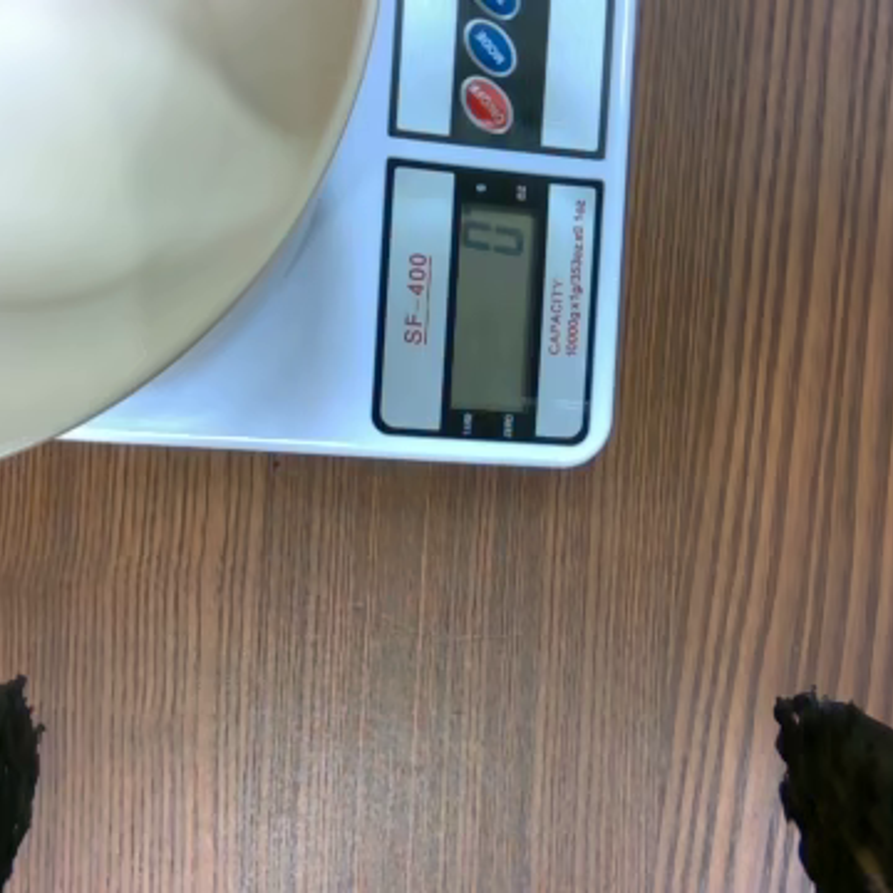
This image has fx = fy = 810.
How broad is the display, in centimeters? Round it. 2 cm wide.
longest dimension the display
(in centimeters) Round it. 5 cm or so.
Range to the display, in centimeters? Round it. About 20 cm from the camera.
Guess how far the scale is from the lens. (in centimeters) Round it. I'd estimate 20 cm.
